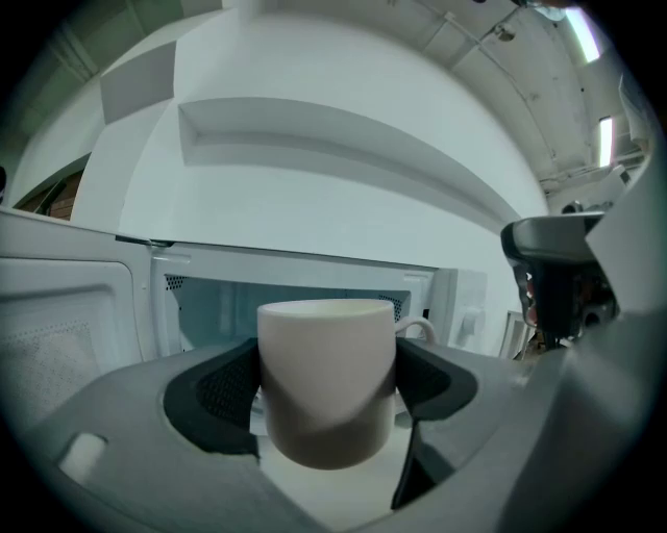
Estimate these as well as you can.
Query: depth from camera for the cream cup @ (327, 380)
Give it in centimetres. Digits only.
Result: 5.5
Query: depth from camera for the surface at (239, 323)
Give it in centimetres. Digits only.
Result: 35.8
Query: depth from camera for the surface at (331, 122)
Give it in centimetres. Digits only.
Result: 41.0
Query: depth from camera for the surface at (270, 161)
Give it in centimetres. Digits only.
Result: 46.0
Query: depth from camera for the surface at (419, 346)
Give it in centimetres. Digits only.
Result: 6.7
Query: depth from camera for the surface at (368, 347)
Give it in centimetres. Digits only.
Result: 6.1
